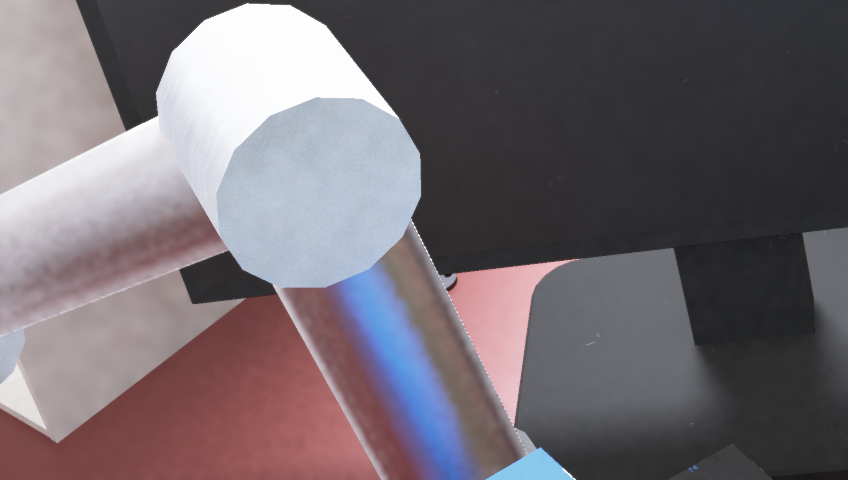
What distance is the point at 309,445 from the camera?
40.89 inches

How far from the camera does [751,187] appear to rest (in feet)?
3.097

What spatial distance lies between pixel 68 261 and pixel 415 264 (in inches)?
5.21

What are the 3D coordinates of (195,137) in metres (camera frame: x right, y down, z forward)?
(-0.069, -0.031, 0.661)

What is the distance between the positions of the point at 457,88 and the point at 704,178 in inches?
4.47

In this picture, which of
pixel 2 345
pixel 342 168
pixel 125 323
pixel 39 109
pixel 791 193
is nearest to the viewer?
pixel 342 168

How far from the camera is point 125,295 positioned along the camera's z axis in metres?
1.091

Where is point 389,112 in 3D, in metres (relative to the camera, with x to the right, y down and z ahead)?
(-0.010, -0.038, 0.648)

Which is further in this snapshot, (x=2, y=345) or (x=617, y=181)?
(x=617, y=181)

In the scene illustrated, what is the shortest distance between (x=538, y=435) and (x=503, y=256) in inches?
3.25

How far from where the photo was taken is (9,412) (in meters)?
1.116

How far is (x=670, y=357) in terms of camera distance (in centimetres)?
101.1

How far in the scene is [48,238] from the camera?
0.757 meters

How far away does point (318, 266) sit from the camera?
664 millimetres

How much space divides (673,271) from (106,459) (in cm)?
29.0

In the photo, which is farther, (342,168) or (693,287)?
(693,287)

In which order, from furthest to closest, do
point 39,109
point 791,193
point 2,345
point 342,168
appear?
1. point 39,109
2. point 791,193
3. point 2,345
4. point 342,168

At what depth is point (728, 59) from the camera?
90.7 cm

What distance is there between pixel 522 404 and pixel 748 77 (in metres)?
0.195

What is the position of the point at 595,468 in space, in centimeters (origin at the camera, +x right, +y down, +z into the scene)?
(7.5, 10.0, 96.3)

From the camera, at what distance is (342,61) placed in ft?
2.202

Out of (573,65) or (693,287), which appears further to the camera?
(693,287)

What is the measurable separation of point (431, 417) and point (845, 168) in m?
0.289
